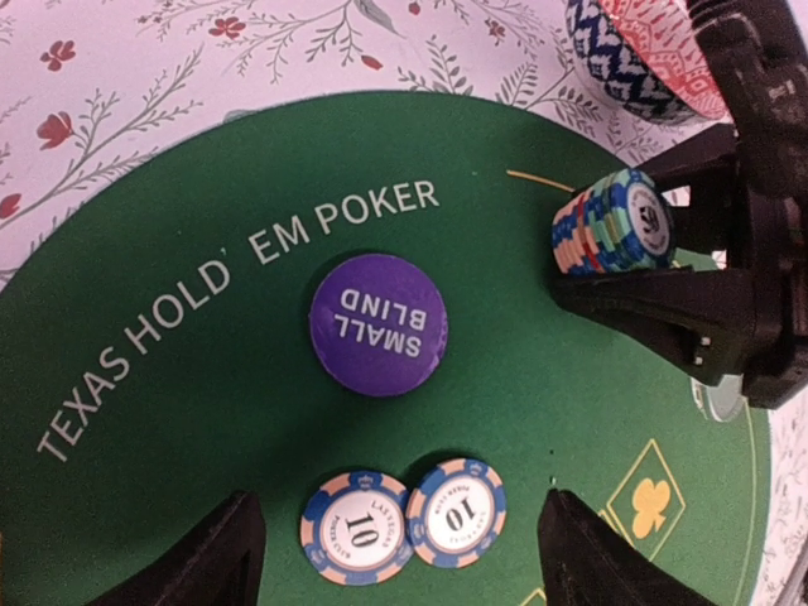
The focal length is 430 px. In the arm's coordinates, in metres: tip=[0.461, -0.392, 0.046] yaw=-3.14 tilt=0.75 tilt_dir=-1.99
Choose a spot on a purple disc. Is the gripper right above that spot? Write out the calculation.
Purple disc: pixel (376, 318)
Where the gripper would land: (362, 486)
Error right in the picture ≈ 0.004 m
Error up in the picture ≈ 0.054 m
Picture right, in the arm's axes = (cos(yaw), sin(yaw)) = (cos(-3.14), sin(-3.14)) = (-1.000, -0.002)
Picture up, in the arm's axes = (-sin(yaw), cos(yaw)) = (0.002, -1.000)
Move = error right × picture right + error up × picture up = 0.004 × (-1.000, -0.002) + 0.054 × (0.002, -1.000) = (-0.004, -0.054) m
Target = tip + move = (0.461, -0.392) + (-0.004, -0.054) = (0.457, -0.446) m
Length of the move = √((-0.004)² + (-0.054)²) = 0.054 m
Lined up (within 0.02 m)? 0.054 ≥ 0.02, so no
